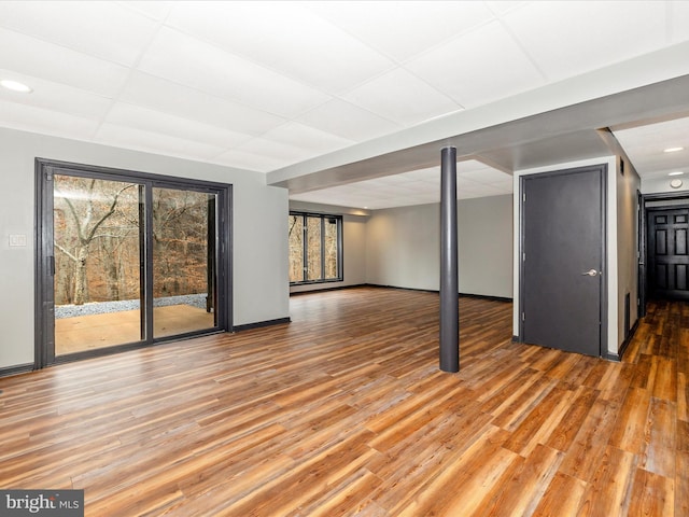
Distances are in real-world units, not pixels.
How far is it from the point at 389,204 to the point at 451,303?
667 centimetres

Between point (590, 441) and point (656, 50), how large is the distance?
2500 millimetres

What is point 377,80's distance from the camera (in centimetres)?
251

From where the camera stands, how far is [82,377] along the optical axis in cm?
349

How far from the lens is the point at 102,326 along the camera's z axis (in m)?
4.98

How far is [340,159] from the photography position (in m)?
4.27

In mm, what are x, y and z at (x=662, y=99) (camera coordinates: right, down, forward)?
(2158, -1077, 2354)

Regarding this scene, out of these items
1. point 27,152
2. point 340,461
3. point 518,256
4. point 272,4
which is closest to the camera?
point 272,4

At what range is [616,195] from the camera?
13.0 feet

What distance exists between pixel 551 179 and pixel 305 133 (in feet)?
10.3

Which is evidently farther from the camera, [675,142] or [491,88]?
[675,142]

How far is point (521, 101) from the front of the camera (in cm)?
268

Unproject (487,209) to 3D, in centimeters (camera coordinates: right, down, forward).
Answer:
(353, -121, 859)

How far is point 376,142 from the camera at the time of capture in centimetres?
382

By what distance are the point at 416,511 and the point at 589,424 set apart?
165 centimetres

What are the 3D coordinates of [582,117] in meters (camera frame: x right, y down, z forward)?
(1.86, -1.09, 2.70)

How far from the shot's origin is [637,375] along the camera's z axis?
11.4ft

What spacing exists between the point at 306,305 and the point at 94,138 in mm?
5117

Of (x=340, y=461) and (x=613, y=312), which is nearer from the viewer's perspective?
(x=340, y=461)

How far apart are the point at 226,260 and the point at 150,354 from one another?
163cm

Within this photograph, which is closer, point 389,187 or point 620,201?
point 620,201

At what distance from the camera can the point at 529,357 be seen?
4.10 meters

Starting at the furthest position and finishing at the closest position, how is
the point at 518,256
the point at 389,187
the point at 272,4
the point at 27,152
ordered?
1. the point at 389,187
2. the point at 518,256
3. the point at 27,152
4. the point at 272,4
